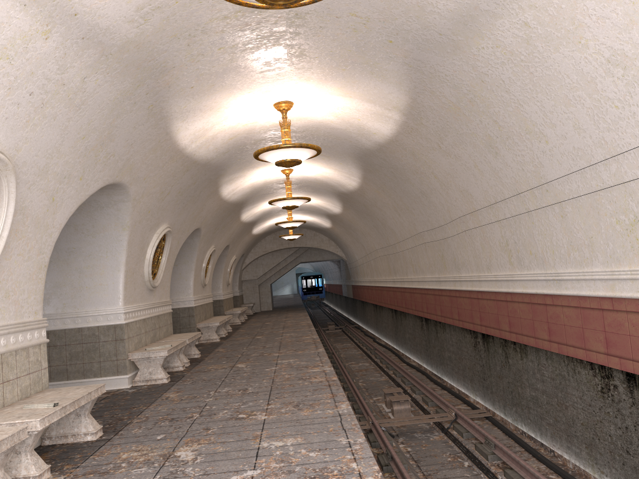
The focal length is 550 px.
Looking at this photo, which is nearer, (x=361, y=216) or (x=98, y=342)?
(x=98, y=342)

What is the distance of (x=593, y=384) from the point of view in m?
5.83

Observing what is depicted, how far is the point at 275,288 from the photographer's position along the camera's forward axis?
64606 millimetres

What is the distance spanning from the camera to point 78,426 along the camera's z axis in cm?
547

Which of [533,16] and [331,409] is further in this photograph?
[331,409]

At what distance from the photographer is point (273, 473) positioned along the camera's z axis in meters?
4.03

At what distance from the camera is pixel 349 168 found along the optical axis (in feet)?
39.1

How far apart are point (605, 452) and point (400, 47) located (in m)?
4.72

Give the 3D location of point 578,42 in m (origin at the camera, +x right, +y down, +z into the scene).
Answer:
(1.97, -1.49, 4.20)

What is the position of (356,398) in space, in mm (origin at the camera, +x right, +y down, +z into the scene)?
(692, 3011, 10493)

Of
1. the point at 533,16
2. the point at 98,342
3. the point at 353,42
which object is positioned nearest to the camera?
the point at 533,16

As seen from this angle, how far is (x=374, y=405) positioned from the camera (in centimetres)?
1071

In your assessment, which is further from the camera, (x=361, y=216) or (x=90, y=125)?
(x=361, y=216)

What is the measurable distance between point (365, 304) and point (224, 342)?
10926 mm

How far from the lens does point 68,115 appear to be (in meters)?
5.09

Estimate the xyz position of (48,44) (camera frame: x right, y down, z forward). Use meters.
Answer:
(-2.04, -1.47, 4.17)

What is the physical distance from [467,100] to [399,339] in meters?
11.6

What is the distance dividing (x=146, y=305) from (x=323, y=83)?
5.13 metres

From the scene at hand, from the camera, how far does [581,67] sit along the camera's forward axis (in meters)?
4.36

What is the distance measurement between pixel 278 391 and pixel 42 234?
3374mm

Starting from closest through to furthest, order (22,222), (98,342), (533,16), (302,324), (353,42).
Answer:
1. (533,16)
2. (22,222)
3. (353,42)
4. (98,342)
5. (302,324)

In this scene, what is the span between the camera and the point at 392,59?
6.20 meters

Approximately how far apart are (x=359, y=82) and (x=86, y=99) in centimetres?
340
